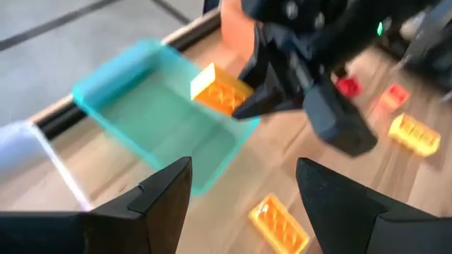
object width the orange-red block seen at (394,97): 4.5 centimetres
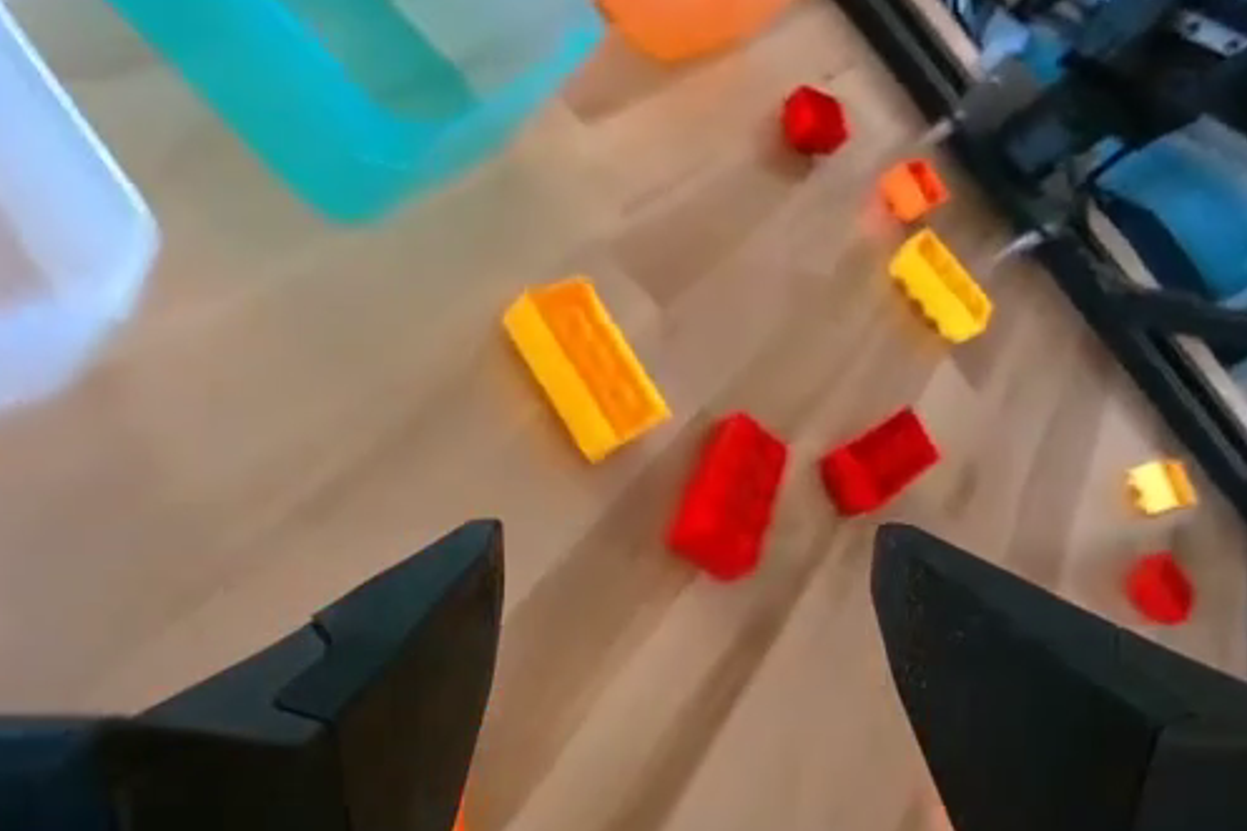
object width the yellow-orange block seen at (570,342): 3.7 centimetres
